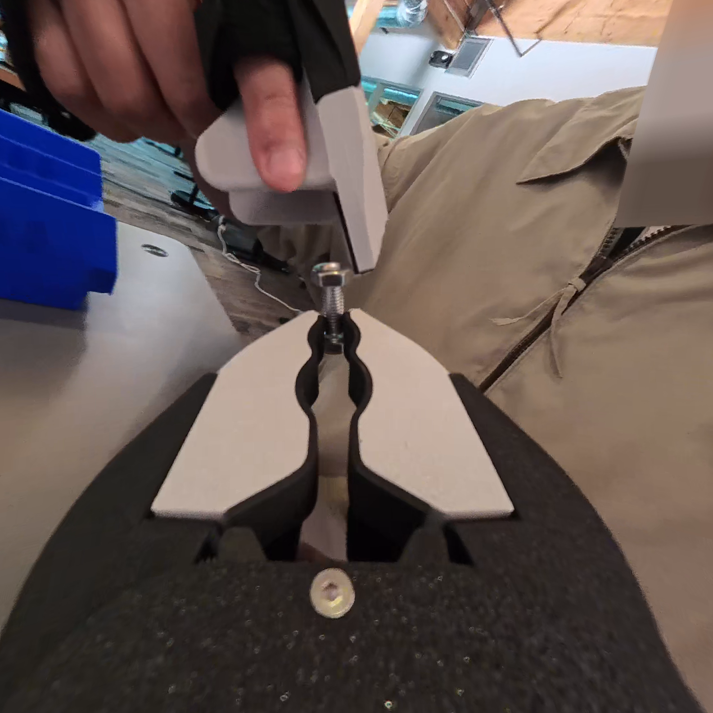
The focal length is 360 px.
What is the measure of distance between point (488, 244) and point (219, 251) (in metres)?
2.99

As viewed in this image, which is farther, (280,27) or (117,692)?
(280,27)

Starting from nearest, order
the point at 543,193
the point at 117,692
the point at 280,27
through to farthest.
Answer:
the point at 117,692 < the point at 280,27 < the point at 543,193

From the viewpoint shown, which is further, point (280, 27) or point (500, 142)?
point (500, 142)

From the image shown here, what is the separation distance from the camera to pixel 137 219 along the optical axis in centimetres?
252.1

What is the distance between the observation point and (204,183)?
21.7 centimetres

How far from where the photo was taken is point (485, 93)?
3.70m

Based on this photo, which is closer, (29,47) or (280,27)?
(280,27)

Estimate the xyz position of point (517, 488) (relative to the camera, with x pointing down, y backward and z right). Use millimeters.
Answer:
(24, -70, 29)

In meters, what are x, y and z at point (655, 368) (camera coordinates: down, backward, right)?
(0.008, -0.274, 0.214)

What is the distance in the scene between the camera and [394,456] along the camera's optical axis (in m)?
0.07

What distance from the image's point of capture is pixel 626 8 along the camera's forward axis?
297.3 cm

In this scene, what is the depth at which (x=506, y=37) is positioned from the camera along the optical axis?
3616 millimetres

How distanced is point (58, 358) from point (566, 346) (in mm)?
400

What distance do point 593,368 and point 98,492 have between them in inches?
12.88

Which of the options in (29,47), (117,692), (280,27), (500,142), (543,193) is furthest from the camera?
(500,142)

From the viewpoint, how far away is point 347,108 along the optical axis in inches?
4.22

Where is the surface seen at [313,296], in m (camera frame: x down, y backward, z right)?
(-0.074, -0.437, -0.053)

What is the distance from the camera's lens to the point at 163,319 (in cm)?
37.7

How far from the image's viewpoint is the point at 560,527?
0.210 ft

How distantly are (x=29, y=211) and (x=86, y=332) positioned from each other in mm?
100

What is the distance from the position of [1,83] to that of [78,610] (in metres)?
1.76

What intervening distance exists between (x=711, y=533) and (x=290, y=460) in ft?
0.96
